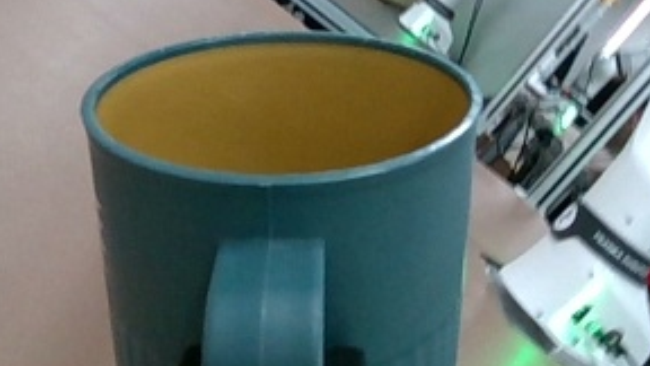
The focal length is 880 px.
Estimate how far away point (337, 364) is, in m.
0.152
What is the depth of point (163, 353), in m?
0.157
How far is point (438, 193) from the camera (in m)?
0.158
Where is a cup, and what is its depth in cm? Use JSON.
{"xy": [321, 224], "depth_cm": 14.5}
